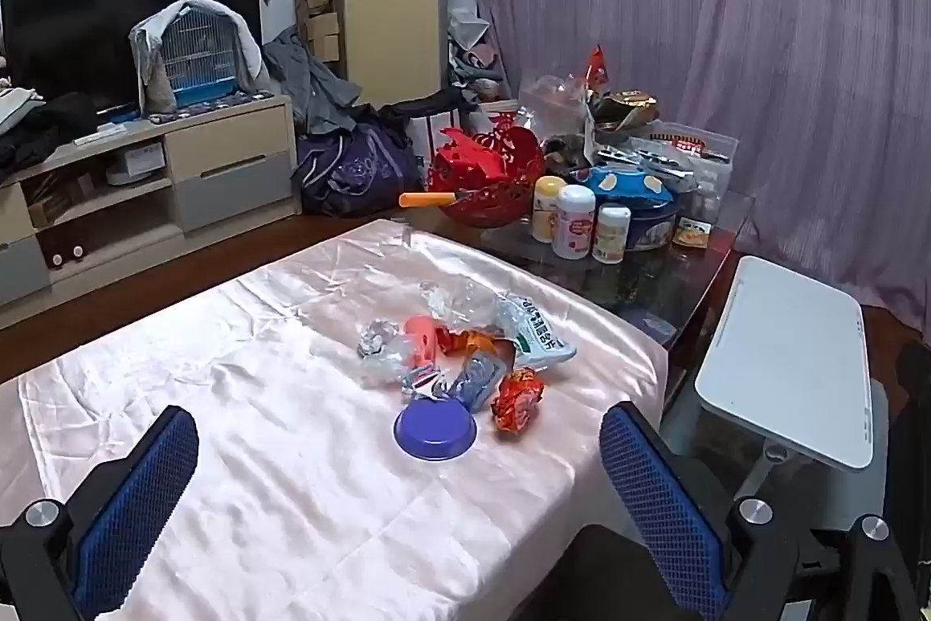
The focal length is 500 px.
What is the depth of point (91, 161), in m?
1.439
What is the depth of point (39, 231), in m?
1.245
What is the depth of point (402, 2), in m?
1.921
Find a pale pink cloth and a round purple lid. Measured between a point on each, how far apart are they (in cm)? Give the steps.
Pale pink cloth: at (328, 583), depth ≈ 30.8 cm
Round purple lid: at (434, 431), depth ≈ 42.9 cm
Gap in the image plane ≈ 11.9 cm
Depth gap = 42.9 − 30.8 = 12.1 cm
Distance = √(gap in the image plane² + depth gap²) = √(11.9² + 12.1²) = 17.0 cm
